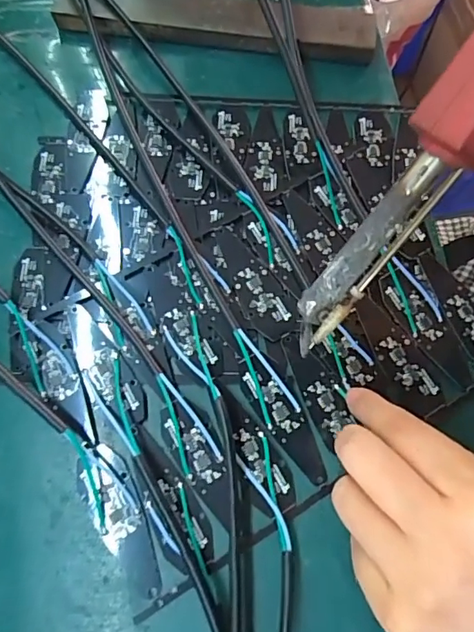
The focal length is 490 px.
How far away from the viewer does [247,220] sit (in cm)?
27.0

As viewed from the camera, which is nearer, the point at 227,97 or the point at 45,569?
the point at 45,569

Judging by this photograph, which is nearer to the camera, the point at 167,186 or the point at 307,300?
the point at 307,300

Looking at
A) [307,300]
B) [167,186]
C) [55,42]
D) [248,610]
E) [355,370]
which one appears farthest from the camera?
[55,42]

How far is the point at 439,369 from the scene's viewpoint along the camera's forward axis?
253mm

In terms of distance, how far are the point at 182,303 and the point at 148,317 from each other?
0.062ft

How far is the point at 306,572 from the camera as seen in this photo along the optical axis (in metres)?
0.236

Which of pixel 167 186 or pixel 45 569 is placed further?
pixel 167 186

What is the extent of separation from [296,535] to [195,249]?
14.6 cm

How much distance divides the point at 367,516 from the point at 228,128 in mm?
218

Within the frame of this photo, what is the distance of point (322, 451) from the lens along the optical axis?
0.247 meters

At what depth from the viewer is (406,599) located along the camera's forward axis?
0.609ft

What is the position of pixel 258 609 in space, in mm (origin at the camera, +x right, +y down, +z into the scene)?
(10, 124, 229)

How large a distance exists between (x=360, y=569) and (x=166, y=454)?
9.7 cm

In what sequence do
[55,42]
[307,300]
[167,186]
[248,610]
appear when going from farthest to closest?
[55,42] → [167,186] → [248,610] → [307,300]

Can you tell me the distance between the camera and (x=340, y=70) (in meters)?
0.311

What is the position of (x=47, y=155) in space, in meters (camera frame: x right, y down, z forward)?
(-0.113, -0.097, 0.287)

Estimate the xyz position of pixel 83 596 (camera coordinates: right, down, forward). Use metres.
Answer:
(-0.066, 0.119, 0.232)

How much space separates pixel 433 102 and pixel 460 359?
5.35 inches

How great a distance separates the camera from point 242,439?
0.247 meters

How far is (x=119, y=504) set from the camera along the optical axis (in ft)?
0.788

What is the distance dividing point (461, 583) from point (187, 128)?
0.258m

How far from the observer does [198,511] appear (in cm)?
24.0
